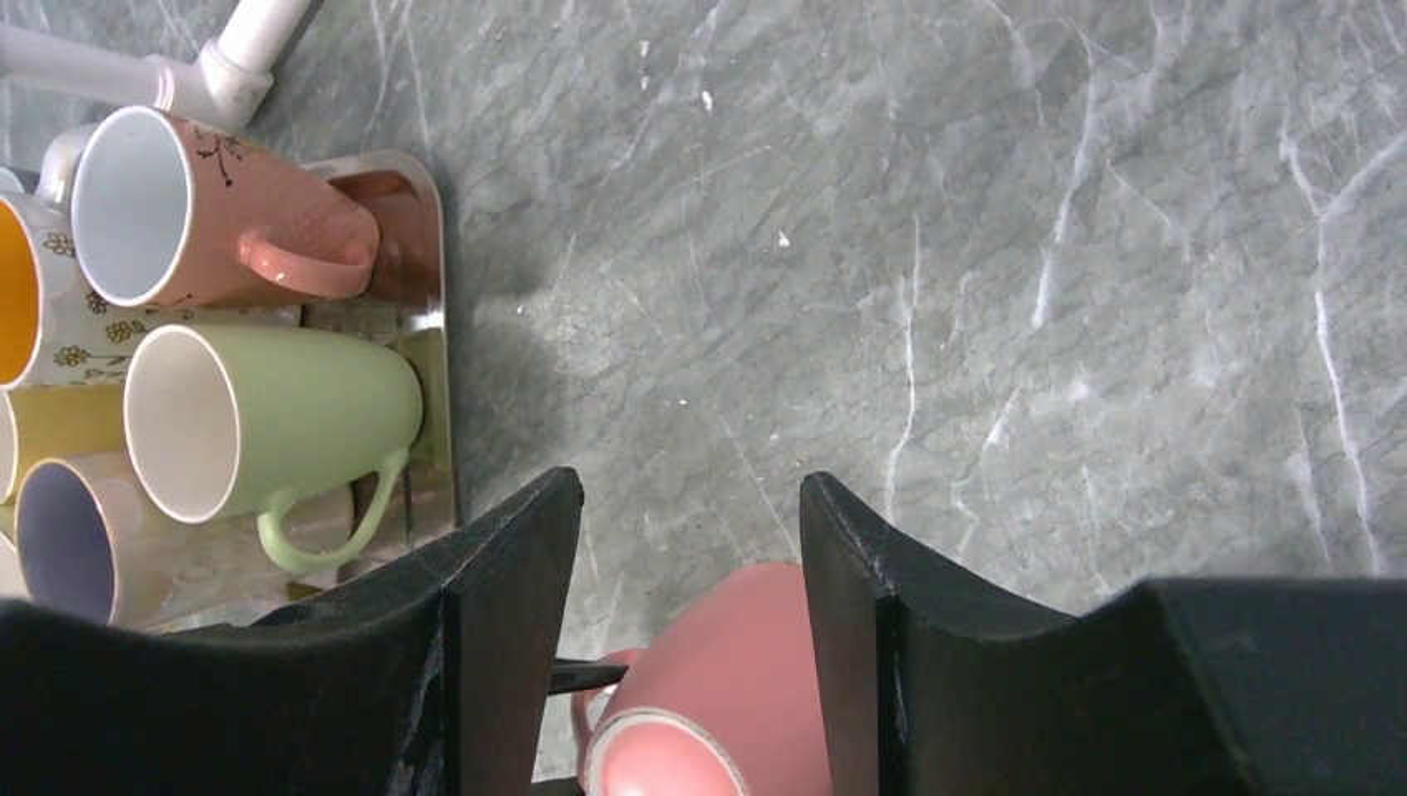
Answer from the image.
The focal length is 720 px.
the mug seen at 271,413, width
Report lengths in centimetres.

My estimate is 8.3 centimeters.

